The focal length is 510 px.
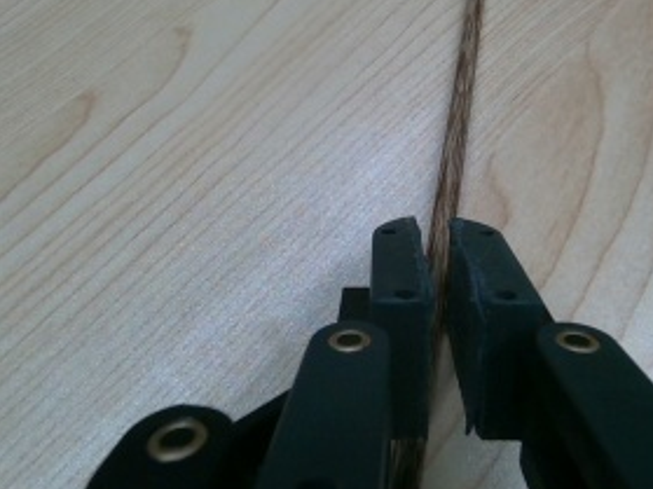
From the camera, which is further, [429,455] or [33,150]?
[33,150]

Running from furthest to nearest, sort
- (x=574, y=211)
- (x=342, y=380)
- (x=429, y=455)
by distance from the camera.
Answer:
(x=574, y=211), (x=429, y=455), (x=342, y=380)

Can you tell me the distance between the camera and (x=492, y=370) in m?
0.073

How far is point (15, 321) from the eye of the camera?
0.377 feet

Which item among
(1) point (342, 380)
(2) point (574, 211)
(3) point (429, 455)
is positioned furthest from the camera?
(2) point (574, 211)

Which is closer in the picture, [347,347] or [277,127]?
[347,347]

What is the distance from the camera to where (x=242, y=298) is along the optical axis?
4.47 inches

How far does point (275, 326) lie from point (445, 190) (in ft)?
0.169

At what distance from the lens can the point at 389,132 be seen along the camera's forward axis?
0.131 metres

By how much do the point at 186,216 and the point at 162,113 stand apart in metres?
0.033

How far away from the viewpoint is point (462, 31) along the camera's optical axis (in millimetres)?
145

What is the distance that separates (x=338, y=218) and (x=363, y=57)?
52 millimetres

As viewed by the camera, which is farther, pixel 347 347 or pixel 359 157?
pixel 359 157

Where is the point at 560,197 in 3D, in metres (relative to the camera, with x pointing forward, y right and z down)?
(0.119, 0.057, -0.011)

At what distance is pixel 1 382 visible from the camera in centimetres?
10.9

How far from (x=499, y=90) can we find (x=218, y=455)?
0.118 meters

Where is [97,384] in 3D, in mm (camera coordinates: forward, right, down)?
(108, -46, 28)

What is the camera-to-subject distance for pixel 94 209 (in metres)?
0.126

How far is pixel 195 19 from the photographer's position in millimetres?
152

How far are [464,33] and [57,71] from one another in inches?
4.52

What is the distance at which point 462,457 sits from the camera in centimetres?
9.6

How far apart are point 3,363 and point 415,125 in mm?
107

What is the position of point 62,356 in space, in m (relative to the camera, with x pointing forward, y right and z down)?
(0.111, -0.054, 0.023)
